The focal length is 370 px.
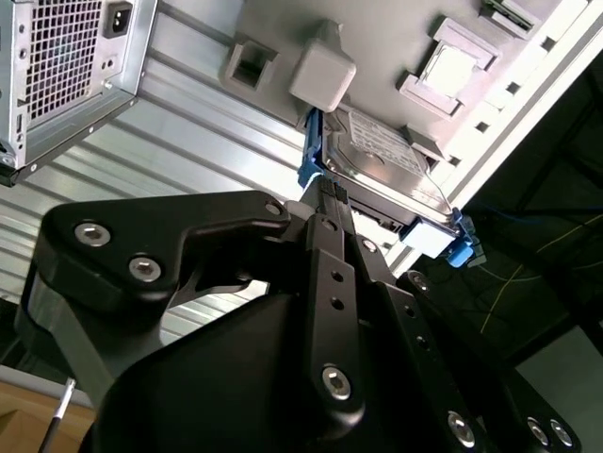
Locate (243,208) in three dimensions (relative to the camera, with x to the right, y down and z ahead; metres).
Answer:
(-0.016, -0.005, 0.108)

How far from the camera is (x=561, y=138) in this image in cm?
116.0

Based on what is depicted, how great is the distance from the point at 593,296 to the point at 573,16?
1.635 metres

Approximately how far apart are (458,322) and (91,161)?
0.402 meters

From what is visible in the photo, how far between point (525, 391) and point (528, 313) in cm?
178.6

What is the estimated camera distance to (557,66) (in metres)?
0.316

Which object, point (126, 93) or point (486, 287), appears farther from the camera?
point (486, 287)

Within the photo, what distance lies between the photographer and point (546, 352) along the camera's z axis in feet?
5.367

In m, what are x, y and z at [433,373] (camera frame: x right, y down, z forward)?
(0.028, 0.031, 0.078)

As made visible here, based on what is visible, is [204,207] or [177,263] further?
[204,207]

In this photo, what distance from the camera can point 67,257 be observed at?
67 mm

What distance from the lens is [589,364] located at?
1.456 m

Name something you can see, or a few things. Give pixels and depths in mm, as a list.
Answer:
- case [66, 66]: 243 mm
- fixture [377, 39]: 305 mm
- white label [382, 142]: 284 mm

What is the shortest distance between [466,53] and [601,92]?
1088 millimetres

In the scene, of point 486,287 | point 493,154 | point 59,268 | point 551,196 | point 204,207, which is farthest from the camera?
point 486,287

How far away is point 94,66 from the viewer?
276 mm

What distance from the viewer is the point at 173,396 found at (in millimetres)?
57

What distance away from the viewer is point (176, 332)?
1.782 feet
